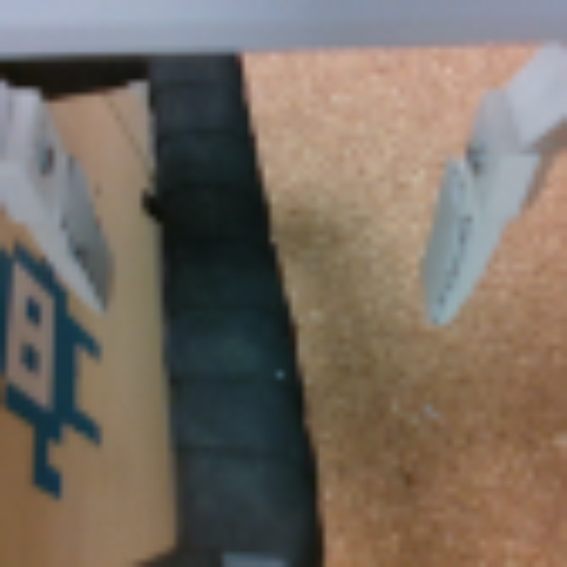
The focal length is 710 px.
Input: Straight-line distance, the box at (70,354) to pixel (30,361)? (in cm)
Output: 2.7
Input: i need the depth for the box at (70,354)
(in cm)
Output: 22.4
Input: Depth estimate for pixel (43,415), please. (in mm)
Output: 199
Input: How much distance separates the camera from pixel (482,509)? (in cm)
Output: 26.7
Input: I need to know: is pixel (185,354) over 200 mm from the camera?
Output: no
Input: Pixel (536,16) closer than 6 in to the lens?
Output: yes
